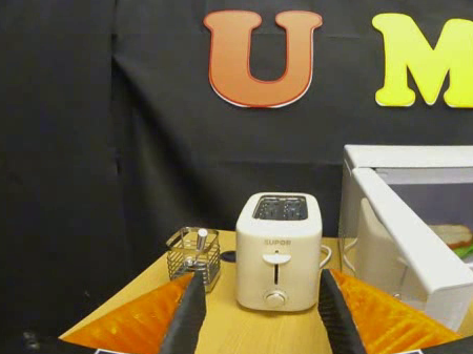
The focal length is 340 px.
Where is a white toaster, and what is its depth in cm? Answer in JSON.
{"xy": [279, 250], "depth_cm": 40.3}
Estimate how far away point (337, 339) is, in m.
0.094
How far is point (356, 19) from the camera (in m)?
0.819
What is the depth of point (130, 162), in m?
0.831
